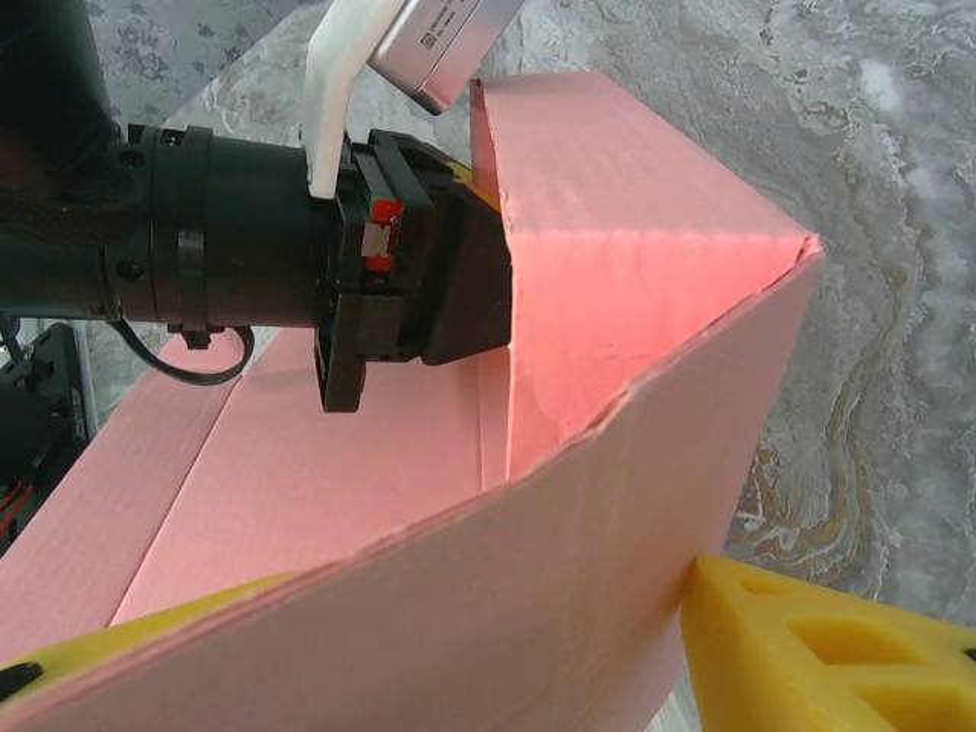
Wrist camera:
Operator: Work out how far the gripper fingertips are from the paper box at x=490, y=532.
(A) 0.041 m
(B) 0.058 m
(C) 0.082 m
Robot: A
